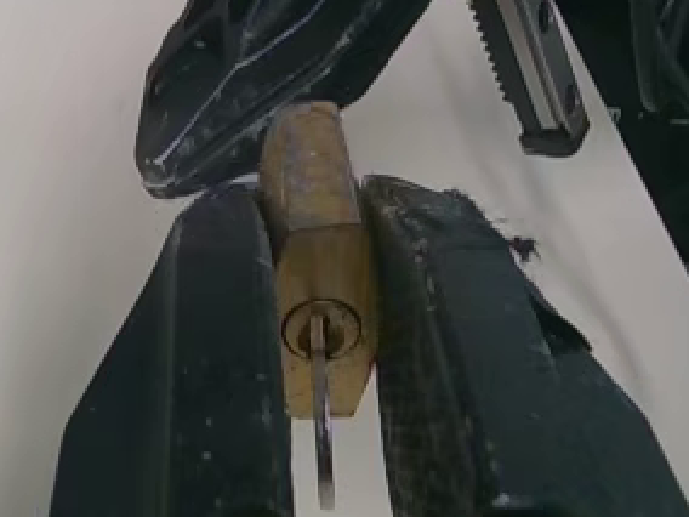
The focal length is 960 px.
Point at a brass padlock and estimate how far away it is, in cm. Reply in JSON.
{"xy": [316, 246], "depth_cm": 9.4}
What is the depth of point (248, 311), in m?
0.072
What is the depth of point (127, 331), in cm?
7.6
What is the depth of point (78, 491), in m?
0.063
